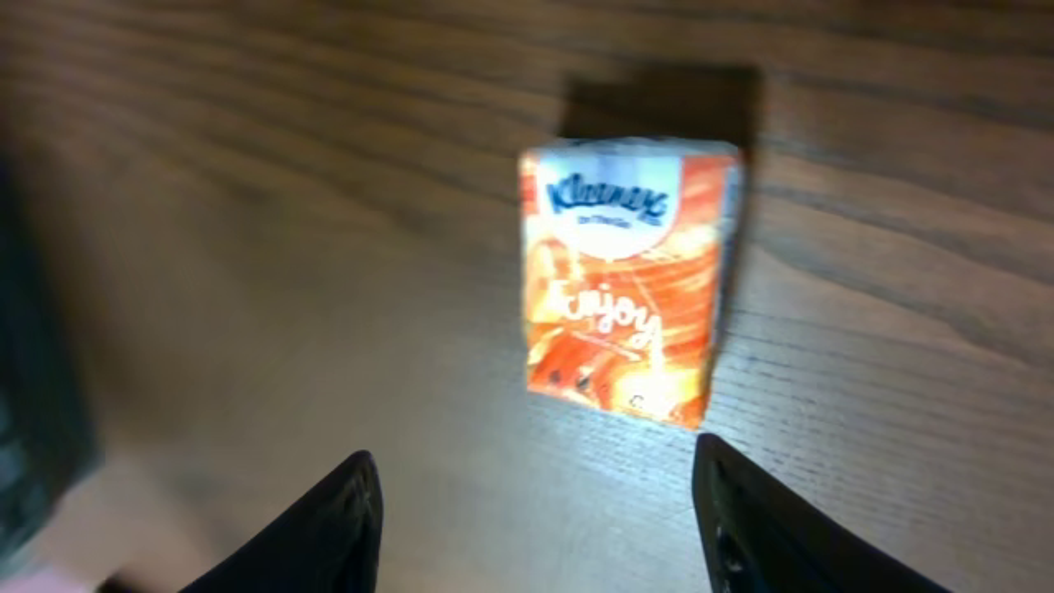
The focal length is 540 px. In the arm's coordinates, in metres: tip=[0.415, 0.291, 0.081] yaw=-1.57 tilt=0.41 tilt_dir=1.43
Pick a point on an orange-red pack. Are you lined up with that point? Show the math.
Orange-red pack: pixel (631, 198)
Spot straight below the gripper: (603, 358)
Error right in the picture ≈ 0.003 m
Error up in the picture ≈ 0.042 m
Picture right, in the arm's axes = (cos(yaw), sin(yaw)) = (cos(-1.57), sin(-1.57)) = (0.001, -1.000)
Picture up, in the arm's axes = (-sin(yaw), cos(yaw)) = (1.000, 0.001)
Move = error right * picture right + error up * picture up = 0.003 * (0.001, -1.000) + 0.042 * (1.000, 0.001) = (0.042, -0.003) m
Target = tip + move = (0.415, 0.291) + (0.042, -0.003) = (0.457, 0.288) m
Distance to move = sqrt(0.042^2 + (-0.003)^2) = 0.042 m
Lined up (within 0.02 m)? 0.042 >= 0.02, so no
